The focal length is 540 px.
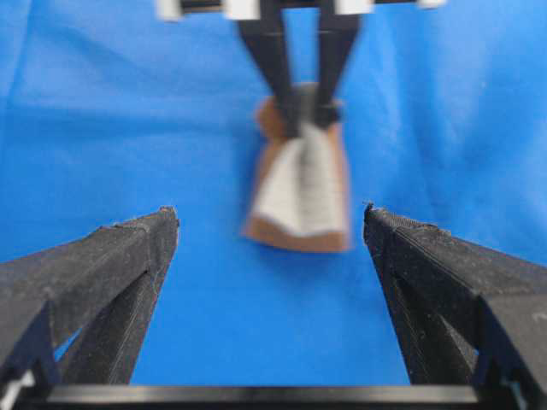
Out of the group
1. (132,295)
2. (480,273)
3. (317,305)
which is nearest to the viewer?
(480,273)

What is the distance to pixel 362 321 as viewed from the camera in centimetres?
28.7

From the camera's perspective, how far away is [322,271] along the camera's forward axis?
303mm

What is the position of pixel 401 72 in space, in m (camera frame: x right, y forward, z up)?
(0.094, 0.372, 0.089)

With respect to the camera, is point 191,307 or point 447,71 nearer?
point 191,307

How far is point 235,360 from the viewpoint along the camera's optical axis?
281mm

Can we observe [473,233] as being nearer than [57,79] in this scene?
Yes

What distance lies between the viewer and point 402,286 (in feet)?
0.456

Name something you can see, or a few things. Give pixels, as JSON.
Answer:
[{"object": "sponge", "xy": [299, 183]}]

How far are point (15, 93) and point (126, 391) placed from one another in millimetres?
352

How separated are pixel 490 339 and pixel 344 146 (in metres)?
0.264

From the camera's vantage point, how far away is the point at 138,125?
363 millimetres

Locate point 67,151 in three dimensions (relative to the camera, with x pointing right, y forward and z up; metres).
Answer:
(-0.129, 0.356, 0.033)

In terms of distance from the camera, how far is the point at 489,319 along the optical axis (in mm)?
88

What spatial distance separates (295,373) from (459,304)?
191mm

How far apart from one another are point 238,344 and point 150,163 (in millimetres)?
132

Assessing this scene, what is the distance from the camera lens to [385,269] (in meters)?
0.146

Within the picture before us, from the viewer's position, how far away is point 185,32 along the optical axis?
399mm
